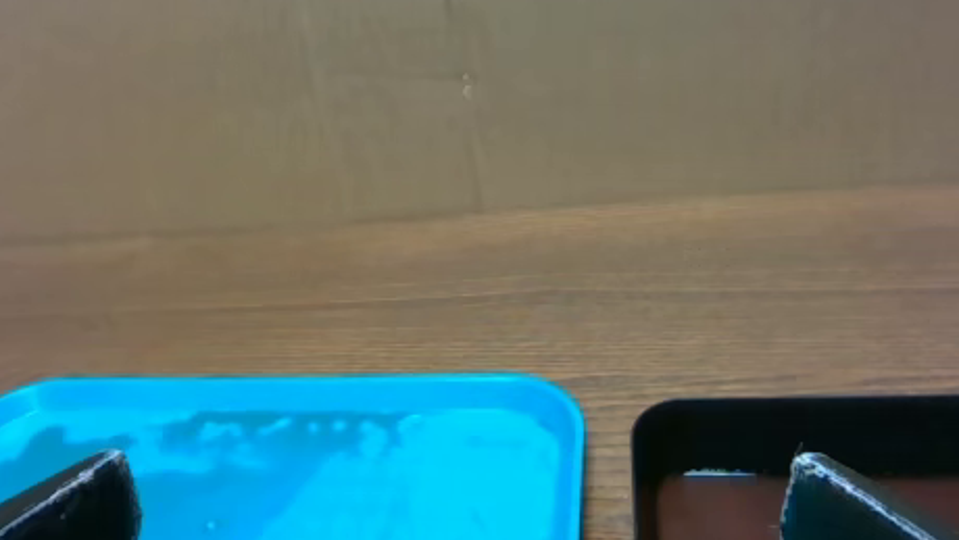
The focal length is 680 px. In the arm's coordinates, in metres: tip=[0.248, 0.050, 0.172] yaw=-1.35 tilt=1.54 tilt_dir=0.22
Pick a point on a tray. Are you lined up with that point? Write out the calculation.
Tray: at (359, 495)
Going straight down, the gripper lands: below the picture
Gap right in the picture: about -0.085 m
Gap up in the picture: about 0.184 m
Picture right, in the arm's axes = (cos(yaw), sin(yaw)) = (cos(-1.35), sin(-1.35)) = (0.219, -0.976)
Picture up, in the arm's axes = (-sin(yaw), cos(yaw)) = (0.976, 0.219)
Move = gap right * picture right + gap up * picture up = -0.085 * (0.219, -0.976) + 0.184 * (0.976, 0.219) = (0.161, 0.123) m
Target = tip + move = (0.248, 0.050) + (0.161, 0.123) = (0.409, 0.173) m
Length of the move = sqrt(0.161^2 + 0.123^2) = 0.203 m
Lined up (within 0.02 m)? 0.203 >= 0.02, so no
